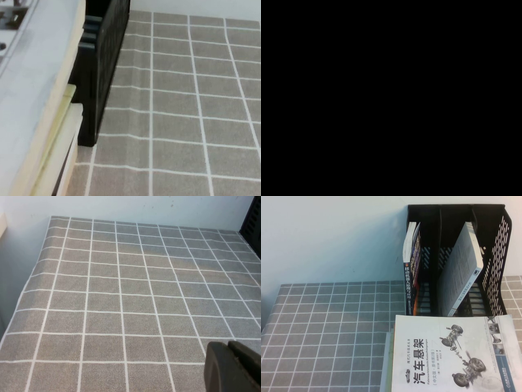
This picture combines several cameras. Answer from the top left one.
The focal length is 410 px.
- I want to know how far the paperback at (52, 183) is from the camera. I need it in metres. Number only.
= 0.25
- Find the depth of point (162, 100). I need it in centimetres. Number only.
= 41
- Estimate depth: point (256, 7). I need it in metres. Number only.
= 0.57
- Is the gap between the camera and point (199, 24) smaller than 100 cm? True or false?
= True
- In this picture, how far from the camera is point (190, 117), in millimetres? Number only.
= 396
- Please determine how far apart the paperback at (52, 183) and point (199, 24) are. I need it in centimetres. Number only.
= 37
